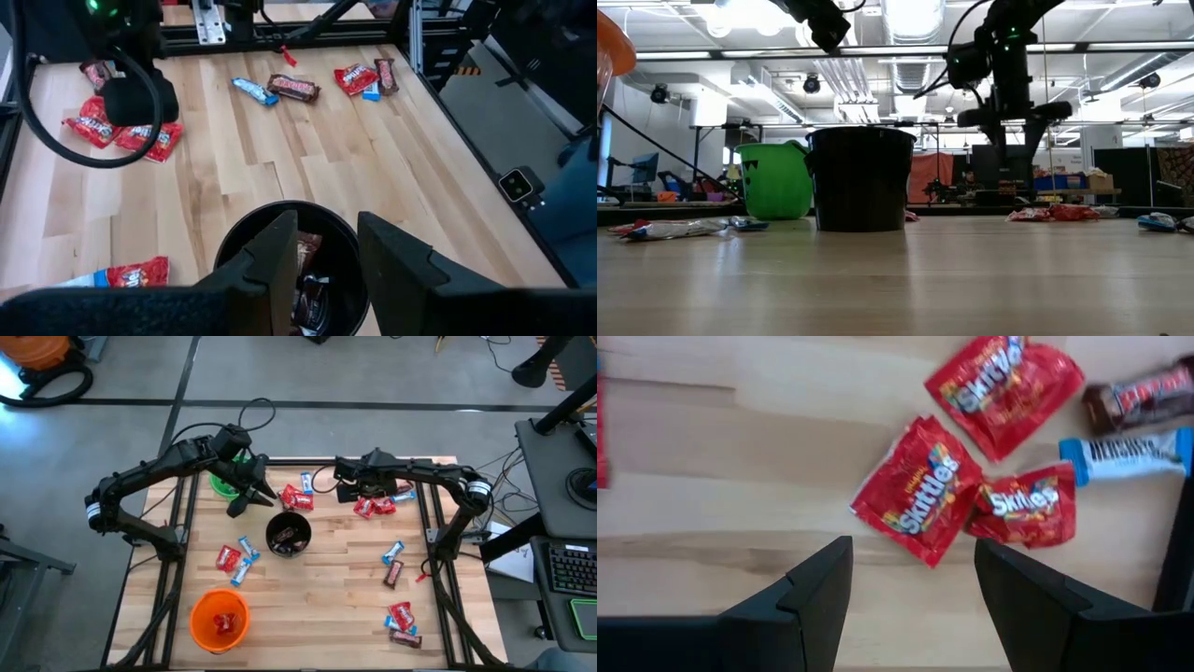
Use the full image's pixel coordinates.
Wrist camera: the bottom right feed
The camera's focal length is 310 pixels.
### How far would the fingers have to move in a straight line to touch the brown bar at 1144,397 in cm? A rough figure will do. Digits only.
19

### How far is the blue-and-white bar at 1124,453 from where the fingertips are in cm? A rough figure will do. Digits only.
18

